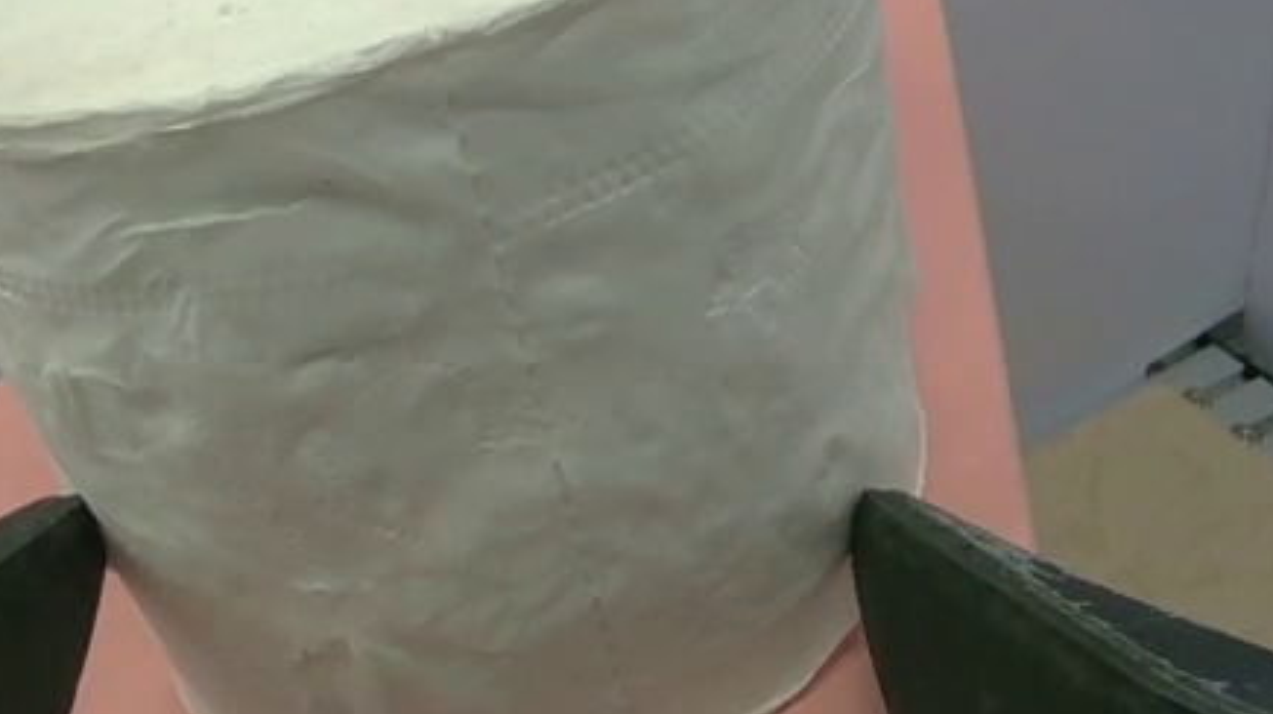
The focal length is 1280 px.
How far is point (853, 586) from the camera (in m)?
0.144
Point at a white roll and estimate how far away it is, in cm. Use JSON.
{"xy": [355, 57], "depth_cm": 8.4}
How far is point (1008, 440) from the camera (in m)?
0.176
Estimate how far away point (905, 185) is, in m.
0.225
